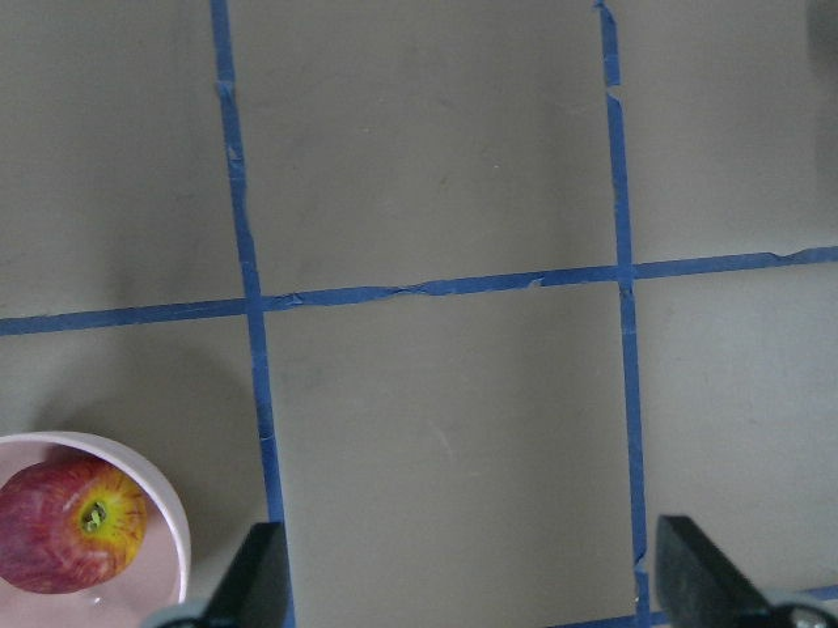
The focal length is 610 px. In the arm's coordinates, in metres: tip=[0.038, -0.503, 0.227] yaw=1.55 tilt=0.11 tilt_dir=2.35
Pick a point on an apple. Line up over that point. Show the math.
Apple: at (73, 516)
Going straight down, the gripper lands at: (416, 401)
Error right in the image ≈ -0.183 m
Error up in the image ≈ -0.047 m
Image right, in the arm's axes = (cos(yaw), sin(yaw)) = (cos(1.55), sin(1.55)) = (0.021, 1.000)
Image up, in the arm's axes = (-sin(yaw), cos(yaw)) = (-1.000, 0.021)
Move = error right · image right + error up · image up = -0.183 · (0.021, 1.000) + (-0.047) · (-1.000, 0.021) = (0.043, -0.184) m
Target = tip + move = (0.038, -0.503) + (0.043, -0.184) = (0.081, -0.687) m
Length of the move = √(0.043² + (-0.184)²) = 0.189 m
Lined up before moving (within 0.02 m)? 0.189 ≥ 0.02, so no
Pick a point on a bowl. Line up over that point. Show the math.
Bowl: at (152, 582)
Going straight down, the gripper lands at: (416, 401)
Error right in the image ≈ -0.168 m
Error up in the image ≈ -0.112 m
Image right, in the arm's axes = (cos(yaw), sin(yaw)) = (cos(1.55), sin(1.55)) = (0.021, 1.000)
Image up, in the arm's axes = (-sin(yaw), cos(yaw)) = (-1.000, 0.021)
Move = error right · image right + error up · image up = -0.168 · (0.021, 1.000) + (-0.112) · (-1.000, 0.021) = (0.108, -0.170) m
Target = tip + move = (0.038, -0.503) + (0.108, -0.170) = (0.146, -0.673) m
Length of the move = √(0.108² + (-0.170)²) = 0.201 m
Lined up before moving (within 0.02 m)? 0.201 ≥ 0.02, so no
